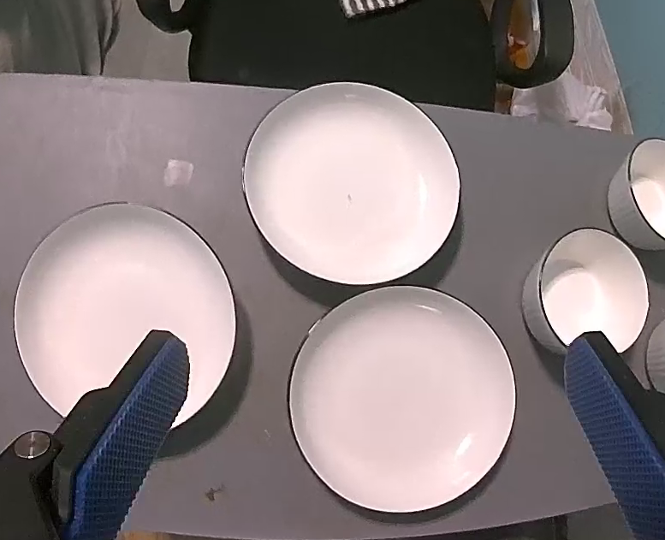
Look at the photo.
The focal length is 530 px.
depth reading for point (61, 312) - 0.378 m.
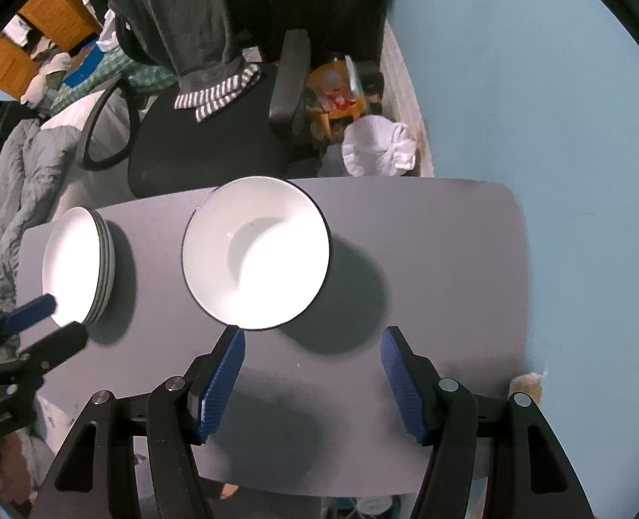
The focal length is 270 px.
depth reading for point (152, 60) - 0.484 m.
